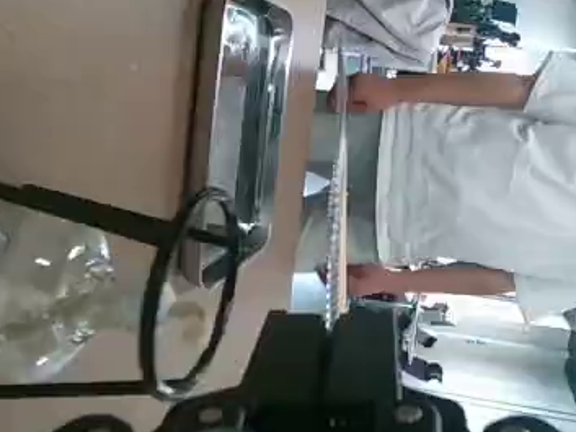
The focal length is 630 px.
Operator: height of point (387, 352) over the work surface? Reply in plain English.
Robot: Its height is 0.207 metres.
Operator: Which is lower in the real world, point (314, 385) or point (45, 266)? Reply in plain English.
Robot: It's point (45, 266).
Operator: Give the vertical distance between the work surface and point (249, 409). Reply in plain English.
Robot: It's 0.187 metres up.
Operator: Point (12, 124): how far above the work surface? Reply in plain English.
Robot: It's 0.000 metres up.
